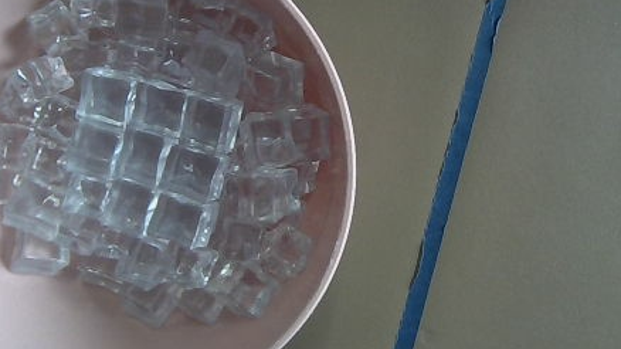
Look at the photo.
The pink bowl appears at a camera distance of 0.30 m.
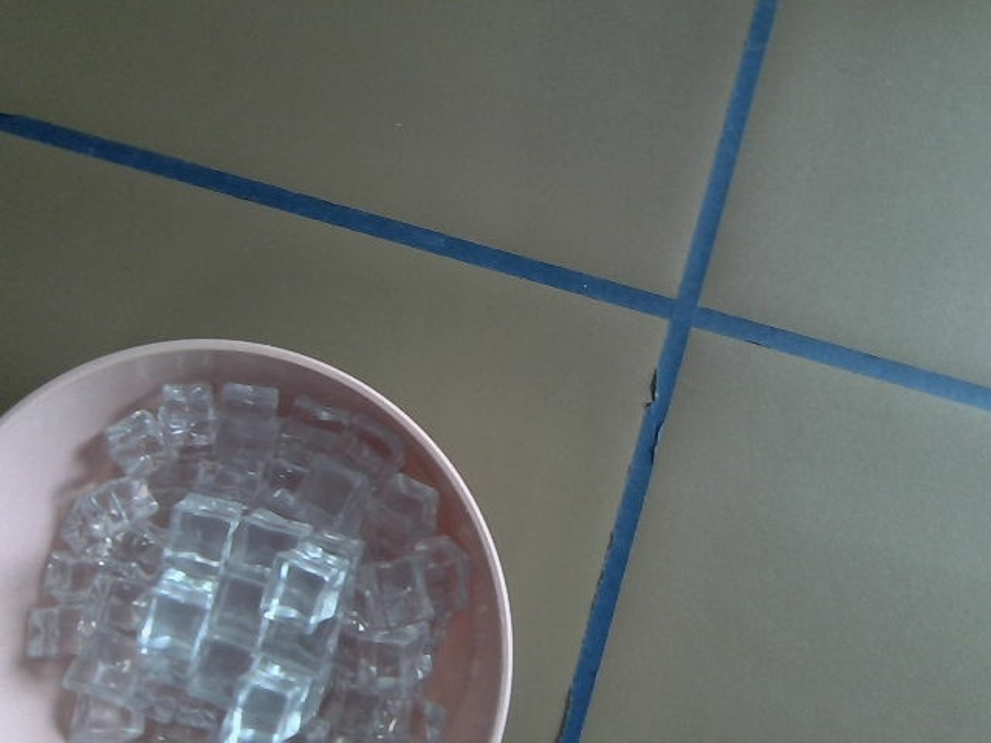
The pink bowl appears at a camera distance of 0.26 m.
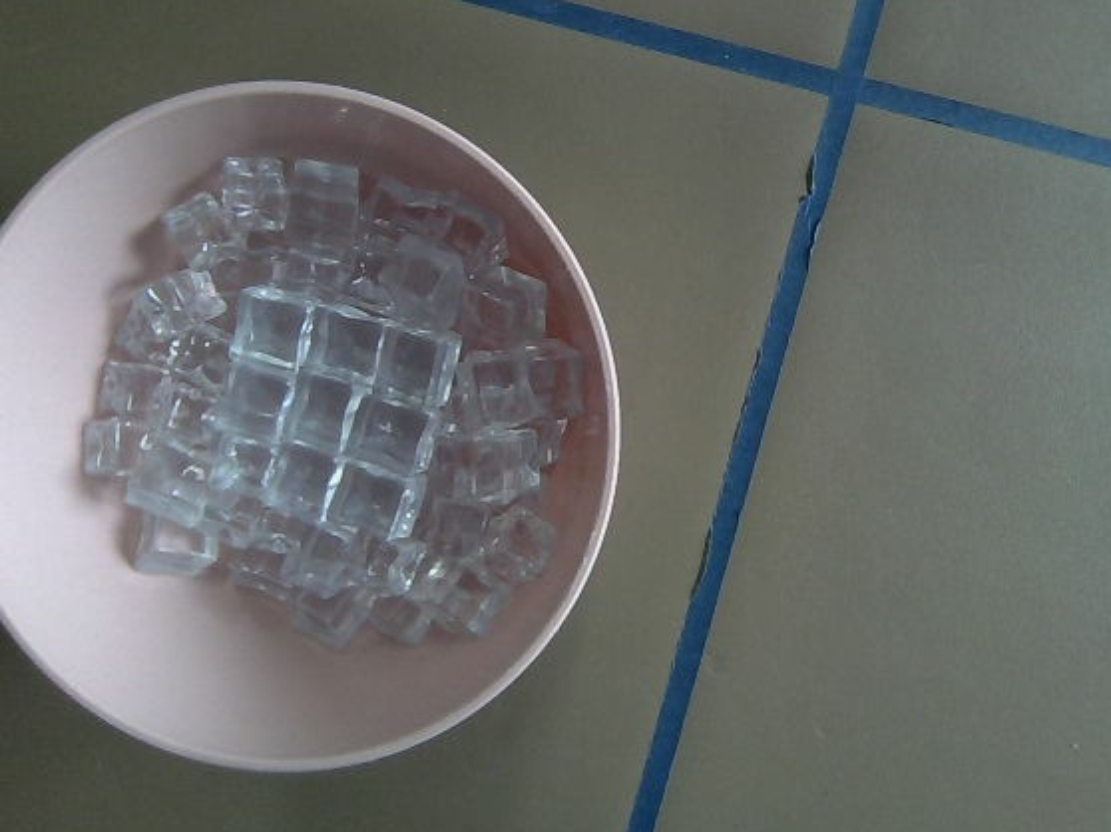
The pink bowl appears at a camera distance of 0.31 m.
